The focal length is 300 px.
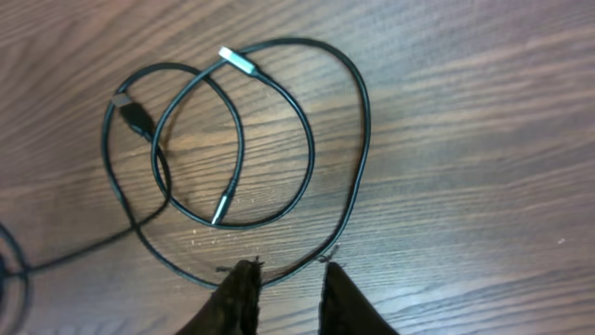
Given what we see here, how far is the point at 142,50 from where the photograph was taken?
0.25 m

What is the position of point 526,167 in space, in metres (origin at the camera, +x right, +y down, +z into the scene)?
(0.163, 0.001, 0.210)

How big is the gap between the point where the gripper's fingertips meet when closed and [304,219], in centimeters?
15.5

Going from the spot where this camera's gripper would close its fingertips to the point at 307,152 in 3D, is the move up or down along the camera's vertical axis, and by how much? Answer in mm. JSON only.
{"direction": "up", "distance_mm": 46}

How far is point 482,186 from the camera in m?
0.22

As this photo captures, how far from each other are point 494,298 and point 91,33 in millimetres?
395

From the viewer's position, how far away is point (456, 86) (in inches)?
8.25

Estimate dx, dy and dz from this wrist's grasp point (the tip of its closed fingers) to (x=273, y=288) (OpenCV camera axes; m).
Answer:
(-0.018, 0.074, 0.173)

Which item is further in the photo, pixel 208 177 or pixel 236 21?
pixel 208 177

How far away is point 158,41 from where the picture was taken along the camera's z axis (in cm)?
24.7

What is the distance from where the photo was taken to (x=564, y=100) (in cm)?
19.8

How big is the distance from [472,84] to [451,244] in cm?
11.9

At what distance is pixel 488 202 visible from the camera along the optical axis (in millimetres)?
219

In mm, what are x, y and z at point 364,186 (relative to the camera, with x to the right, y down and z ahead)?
(55, 16, 235)

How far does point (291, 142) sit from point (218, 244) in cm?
11.5

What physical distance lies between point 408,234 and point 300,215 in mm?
86

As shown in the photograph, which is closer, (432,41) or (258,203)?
(432,41)

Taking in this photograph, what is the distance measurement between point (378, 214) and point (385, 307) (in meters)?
0.08

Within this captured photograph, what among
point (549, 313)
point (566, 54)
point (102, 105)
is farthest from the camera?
point (102, 105)

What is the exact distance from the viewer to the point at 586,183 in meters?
0.20

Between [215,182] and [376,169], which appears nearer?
[376,169]

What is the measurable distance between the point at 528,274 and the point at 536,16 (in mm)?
181

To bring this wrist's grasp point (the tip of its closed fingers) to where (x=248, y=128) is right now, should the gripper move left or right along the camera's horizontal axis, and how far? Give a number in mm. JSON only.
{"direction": "left", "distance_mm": 37}

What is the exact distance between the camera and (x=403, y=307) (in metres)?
0.25

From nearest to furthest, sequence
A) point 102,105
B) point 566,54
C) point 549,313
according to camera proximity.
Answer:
point 566,54 → point 549,313 → point 102,105

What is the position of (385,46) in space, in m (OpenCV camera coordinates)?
(0.065, -0.085, 0.214)

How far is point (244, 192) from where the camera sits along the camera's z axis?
0.26 metres
